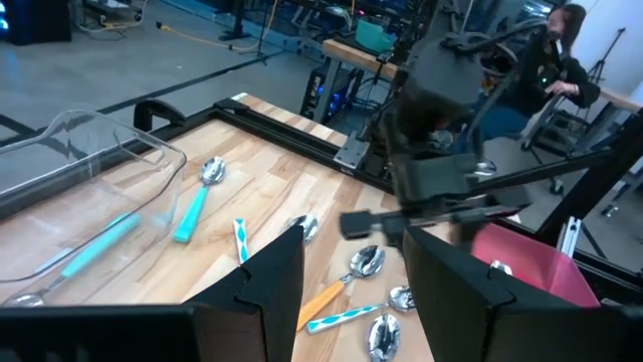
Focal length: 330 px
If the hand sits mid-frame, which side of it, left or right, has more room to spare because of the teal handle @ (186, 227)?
right

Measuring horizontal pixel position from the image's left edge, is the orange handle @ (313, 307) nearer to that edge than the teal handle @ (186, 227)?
no

